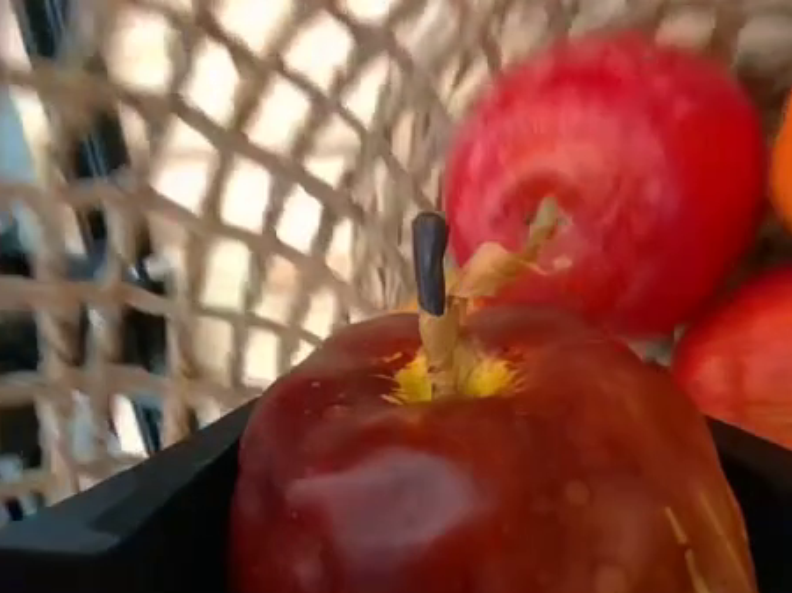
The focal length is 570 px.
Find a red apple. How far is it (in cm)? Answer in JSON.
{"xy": [615, 125], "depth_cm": 11.7}
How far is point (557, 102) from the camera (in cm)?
12.3
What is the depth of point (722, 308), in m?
0.124
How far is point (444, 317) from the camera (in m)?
0.080
